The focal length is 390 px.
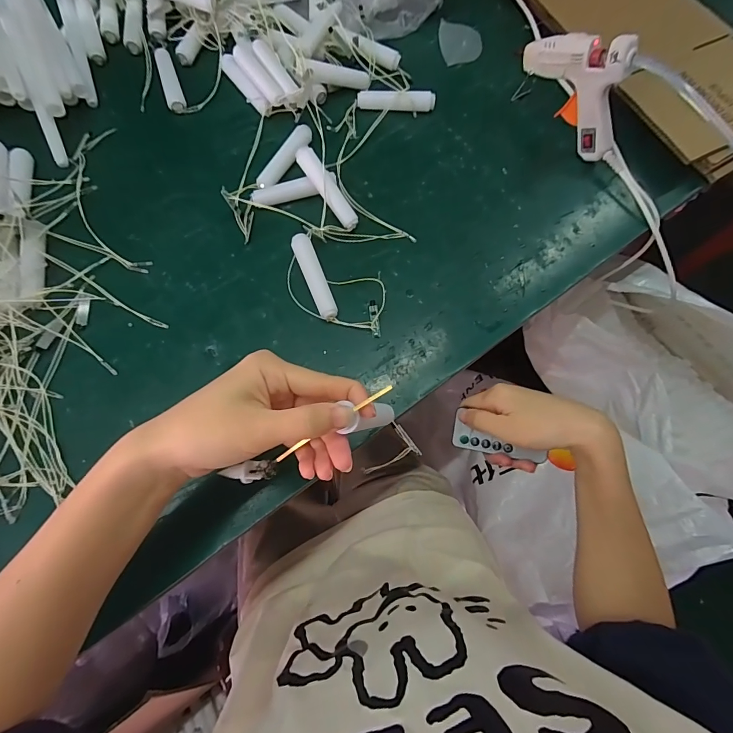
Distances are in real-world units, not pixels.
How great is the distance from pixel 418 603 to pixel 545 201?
17.30 inches

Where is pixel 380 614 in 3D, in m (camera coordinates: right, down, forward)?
(0.013, 0.229, 0.359)

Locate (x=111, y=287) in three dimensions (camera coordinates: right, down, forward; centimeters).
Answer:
(-25.1, -7.8, 38.2)

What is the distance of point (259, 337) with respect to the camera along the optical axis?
37.2cm

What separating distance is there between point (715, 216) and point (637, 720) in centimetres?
163.8

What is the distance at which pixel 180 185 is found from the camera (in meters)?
0.42

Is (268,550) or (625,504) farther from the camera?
(268,550)

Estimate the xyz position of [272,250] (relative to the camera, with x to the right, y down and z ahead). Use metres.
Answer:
(-0.096, -0.119, 0.399)

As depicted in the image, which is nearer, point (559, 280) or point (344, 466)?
point (344, 466)

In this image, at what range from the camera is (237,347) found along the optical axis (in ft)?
1.21

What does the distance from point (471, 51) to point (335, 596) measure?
0.69m

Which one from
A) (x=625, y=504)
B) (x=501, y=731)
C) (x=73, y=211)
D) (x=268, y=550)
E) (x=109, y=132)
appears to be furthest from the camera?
(x=268, y=550)

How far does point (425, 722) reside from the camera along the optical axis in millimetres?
219

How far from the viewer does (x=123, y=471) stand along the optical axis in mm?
212

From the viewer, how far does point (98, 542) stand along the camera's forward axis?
22.0cm

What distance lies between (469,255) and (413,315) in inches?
3.79

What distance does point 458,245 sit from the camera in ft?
1.35

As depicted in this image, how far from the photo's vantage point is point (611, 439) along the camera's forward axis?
0.30m

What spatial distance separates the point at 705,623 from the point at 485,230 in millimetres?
2007

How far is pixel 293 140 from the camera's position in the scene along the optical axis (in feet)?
1.41

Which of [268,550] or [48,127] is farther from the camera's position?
[268,550]

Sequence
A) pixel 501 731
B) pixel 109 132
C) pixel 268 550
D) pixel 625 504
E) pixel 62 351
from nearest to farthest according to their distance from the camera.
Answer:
pixel 501 731 < pixel 625 504 < pixel 62 351 < pixel 109 132 < pixel 268 550

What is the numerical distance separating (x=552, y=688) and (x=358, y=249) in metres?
0.38
